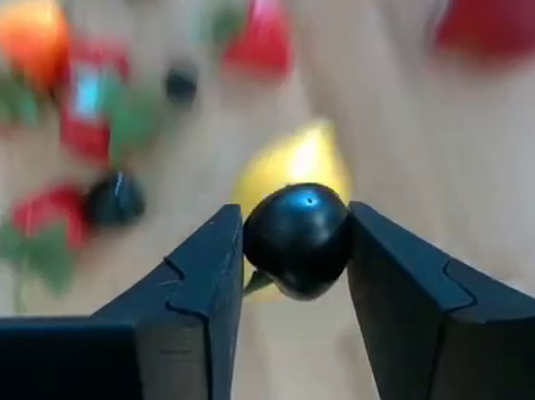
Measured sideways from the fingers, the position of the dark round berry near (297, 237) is 0.3 cm left.
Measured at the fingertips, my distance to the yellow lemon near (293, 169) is 5.0 cm.
